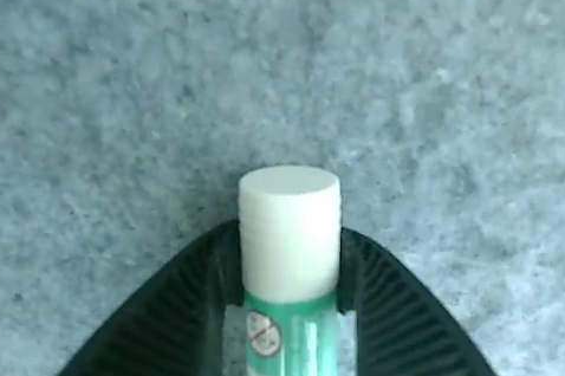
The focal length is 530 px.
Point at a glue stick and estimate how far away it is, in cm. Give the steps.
Location: (287, 202)
Opposite edges: (245, 293), (335, 293)
Apparent size = 335 - 245 = 90 px
Real size ≈ 1.8 cm
Distance from the camera = focal length · real size / apparent size = 530 · 1.8 / 90 = 10.6 cm
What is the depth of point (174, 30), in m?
0.102
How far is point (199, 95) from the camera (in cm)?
10.7
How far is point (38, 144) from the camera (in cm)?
11.1
